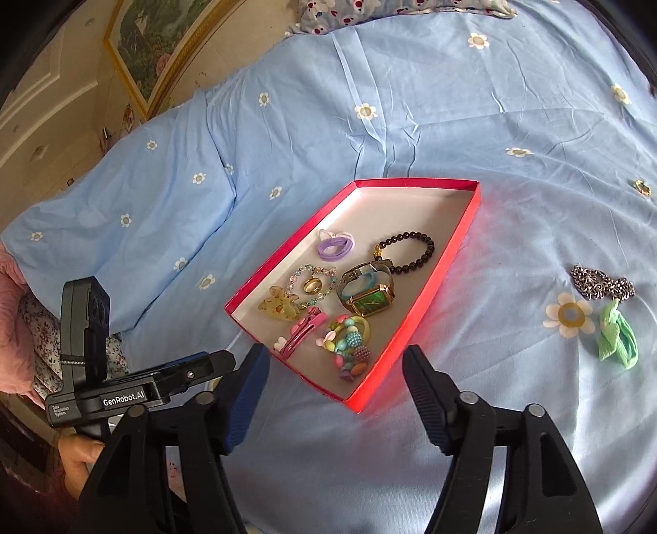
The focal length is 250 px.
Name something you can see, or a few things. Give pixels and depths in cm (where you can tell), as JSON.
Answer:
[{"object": "watch", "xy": [369, 301], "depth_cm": 21.7}, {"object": "pale bead bracelet", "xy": [317, 283]}, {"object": "bed", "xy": [452, 123], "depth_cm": 38.3}, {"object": "purple hair tie", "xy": [334, 246]}, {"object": "dark bead bracelet", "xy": [413, 250]}, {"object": "green hair tie", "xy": [617, 339]}]

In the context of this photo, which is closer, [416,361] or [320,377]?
[416,361]

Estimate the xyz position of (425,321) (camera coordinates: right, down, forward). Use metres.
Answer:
(0.073, 0.032, 0.191)

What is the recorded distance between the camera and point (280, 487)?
0.431ft

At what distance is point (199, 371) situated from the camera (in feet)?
0.495

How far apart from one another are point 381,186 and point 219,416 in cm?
37.5

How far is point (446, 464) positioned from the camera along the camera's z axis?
4.02 inches

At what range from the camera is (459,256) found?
0.226 m

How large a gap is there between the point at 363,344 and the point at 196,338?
1.012 ft

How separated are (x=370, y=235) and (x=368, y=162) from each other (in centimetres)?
26.1

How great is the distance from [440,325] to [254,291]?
232 mm

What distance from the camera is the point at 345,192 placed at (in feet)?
1.276

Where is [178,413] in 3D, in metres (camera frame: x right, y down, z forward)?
(-0.054, 0.046, 0.067)

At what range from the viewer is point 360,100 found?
1.485 ft

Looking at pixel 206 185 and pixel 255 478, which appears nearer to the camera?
pixel 255 478

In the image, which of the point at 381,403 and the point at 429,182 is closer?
the point at 381,403

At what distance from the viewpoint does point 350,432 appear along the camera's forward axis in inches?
5.92

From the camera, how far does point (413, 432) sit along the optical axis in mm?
129
